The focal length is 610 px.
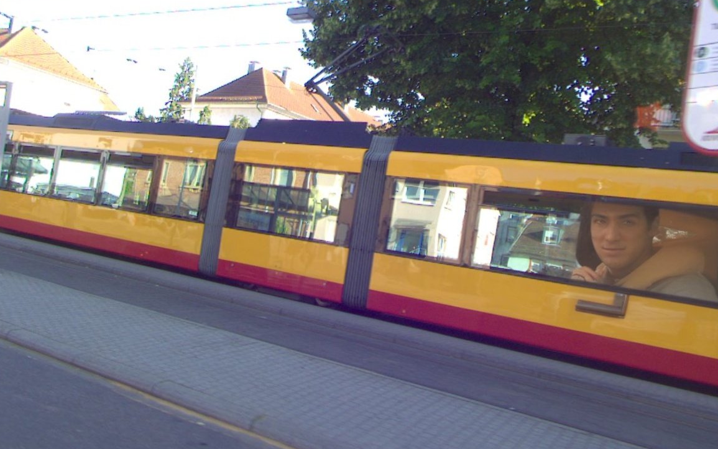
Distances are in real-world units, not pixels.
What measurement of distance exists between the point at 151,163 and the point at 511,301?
10922 millimetres

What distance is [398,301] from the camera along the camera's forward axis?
10.5m

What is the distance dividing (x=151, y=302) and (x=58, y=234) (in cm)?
697

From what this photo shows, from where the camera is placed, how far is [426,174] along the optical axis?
1052 cm

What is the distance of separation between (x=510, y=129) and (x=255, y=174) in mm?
6180

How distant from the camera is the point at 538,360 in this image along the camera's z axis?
889 cm

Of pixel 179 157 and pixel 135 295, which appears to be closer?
pixel 135 295

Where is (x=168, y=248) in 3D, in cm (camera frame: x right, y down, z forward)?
(-412, 49, 1294)

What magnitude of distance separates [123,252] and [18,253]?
2.19 metres

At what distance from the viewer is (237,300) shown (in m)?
10.2

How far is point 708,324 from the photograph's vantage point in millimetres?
8514

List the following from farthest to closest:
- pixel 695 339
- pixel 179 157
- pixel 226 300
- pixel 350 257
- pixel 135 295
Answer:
pixel 179 157
pixel 350 257
pixel 226 300
pixel 135 295
pixel 695 339

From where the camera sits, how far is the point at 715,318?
8.49 meters

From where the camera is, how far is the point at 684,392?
8276mm

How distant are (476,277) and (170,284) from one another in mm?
5400

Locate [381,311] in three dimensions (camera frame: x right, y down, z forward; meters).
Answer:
(0.37, 1.42, 10.59)

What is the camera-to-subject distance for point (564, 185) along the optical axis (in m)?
9.49

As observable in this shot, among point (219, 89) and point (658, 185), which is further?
point (219, 89)

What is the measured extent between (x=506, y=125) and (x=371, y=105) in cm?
354

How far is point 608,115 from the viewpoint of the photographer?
15.0 m

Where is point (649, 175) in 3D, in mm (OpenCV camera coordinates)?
(4088, -672, 9007)

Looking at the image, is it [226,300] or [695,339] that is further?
[226,300]

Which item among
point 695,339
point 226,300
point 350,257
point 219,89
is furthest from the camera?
point 219,89
